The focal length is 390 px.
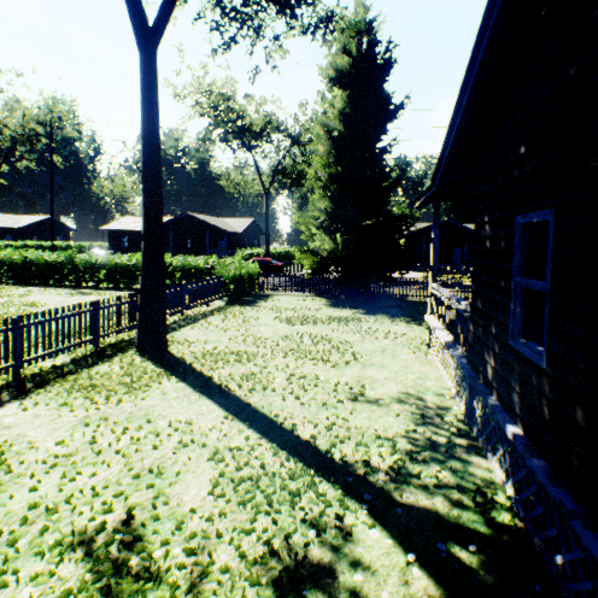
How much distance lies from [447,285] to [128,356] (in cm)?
925

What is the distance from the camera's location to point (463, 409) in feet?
24.5

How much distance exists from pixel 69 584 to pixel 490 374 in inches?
212

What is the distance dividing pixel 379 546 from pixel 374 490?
940mm

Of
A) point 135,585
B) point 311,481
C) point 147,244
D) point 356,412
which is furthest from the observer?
point 147,244

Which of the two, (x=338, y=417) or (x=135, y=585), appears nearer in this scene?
(x=135, y=585)

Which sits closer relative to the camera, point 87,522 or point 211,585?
point 211,585

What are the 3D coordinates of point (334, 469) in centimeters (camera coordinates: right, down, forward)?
(50, 229, 545)

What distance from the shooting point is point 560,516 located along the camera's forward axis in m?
4.72

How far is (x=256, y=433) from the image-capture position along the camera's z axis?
21.7ft

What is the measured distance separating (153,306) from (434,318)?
306 inches

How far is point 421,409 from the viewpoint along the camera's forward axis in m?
7.62

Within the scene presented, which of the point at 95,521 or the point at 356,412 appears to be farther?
the point at 356,412

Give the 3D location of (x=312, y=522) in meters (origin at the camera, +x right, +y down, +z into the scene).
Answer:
(0.17, 2.50, 4.60)

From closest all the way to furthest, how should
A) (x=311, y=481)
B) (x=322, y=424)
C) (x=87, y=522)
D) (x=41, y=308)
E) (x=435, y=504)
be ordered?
(x=87, y=522), (x=435, y=504), (x=311, y=481), (x=322, y=424), (x=41, y=308)

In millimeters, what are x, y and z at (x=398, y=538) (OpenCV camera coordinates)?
(1083, 2557, 4371)

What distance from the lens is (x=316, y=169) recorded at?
20636mm

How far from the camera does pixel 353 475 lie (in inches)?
216

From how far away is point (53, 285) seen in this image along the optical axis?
25.7 m

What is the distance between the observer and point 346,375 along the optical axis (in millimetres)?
9457

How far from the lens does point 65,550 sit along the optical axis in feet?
13.6

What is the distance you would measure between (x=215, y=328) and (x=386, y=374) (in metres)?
6.93

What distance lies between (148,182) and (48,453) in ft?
22.6
